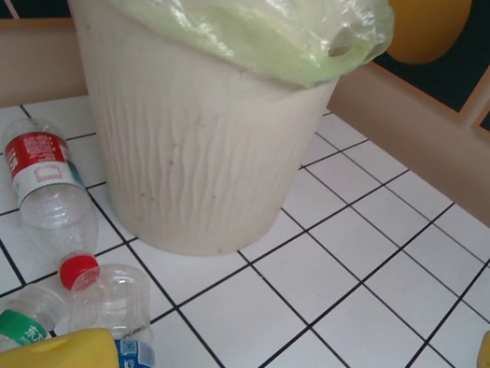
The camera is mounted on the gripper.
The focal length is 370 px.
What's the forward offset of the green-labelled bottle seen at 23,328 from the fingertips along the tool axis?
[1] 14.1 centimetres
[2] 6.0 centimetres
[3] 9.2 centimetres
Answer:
1
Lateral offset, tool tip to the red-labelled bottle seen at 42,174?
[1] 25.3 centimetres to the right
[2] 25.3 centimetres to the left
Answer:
2
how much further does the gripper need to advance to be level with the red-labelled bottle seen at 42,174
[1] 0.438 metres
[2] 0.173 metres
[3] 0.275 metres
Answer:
3
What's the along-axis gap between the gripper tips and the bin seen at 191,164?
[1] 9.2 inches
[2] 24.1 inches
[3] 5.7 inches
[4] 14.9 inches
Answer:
1
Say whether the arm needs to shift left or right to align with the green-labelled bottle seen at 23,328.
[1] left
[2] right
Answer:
1
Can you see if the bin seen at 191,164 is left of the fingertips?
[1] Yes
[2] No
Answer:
1
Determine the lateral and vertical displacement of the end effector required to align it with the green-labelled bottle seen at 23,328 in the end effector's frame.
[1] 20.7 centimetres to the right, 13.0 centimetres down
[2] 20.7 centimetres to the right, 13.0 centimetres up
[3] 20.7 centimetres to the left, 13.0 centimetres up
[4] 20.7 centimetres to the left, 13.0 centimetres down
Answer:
4
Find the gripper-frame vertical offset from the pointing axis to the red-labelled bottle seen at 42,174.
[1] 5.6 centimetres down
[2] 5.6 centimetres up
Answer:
1
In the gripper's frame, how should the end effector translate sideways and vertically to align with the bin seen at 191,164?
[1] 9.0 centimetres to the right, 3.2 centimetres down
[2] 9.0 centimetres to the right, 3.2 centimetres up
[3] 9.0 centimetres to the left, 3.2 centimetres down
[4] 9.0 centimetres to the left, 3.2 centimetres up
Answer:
3
